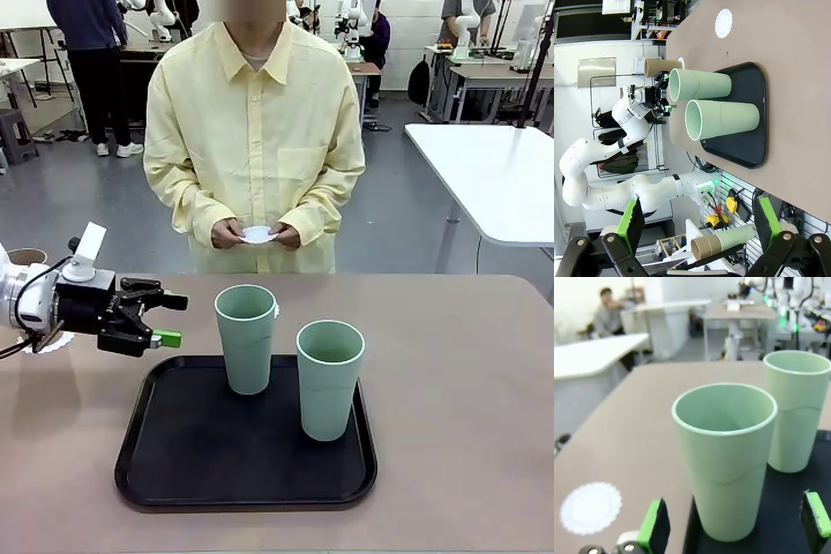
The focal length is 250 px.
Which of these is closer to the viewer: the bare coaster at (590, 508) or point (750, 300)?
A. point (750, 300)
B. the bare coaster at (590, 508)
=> B.
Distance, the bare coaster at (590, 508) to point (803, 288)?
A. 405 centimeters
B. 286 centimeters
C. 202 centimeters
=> C.
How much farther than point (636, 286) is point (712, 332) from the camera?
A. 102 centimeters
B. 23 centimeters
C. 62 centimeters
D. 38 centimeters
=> C.
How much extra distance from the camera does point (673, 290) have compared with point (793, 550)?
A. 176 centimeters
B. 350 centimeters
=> B.
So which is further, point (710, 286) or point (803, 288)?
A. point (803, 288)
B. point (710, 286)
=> B.
